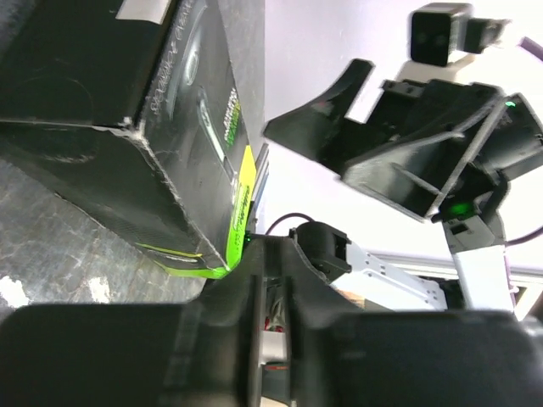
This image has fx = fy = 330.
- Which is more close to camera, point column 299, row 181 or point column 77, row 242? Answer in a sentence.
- Looking at point column 299, row 181 and point column 77, row 242, the camera sits closer to point column 77, row 242.
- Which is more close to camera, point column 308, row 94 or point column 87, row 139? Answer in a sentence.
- Looking at point column 308, row 94 and point column 87, row 139, the camera sits closer to point column 87, row 139.
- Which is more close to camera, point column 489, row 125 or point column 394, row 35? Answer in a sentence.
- Looking at point column 489, row 125 and point column 394, row 35, the camera sits closer to point column 489, row 125.
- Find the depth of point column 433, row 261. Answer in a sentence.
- The distance between the lens and point column 433, row 261 is 0.888 m.
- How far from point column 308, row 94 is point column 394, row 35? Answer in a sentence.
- The distance of point column 394, row 35 from point column 308, row 94 is about 0.180 m.
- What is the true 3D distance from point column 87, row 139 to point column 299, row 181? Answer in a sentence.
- The segment joining point column 87, row 139 and point column 299, row 181 has a length of 0.697 m.
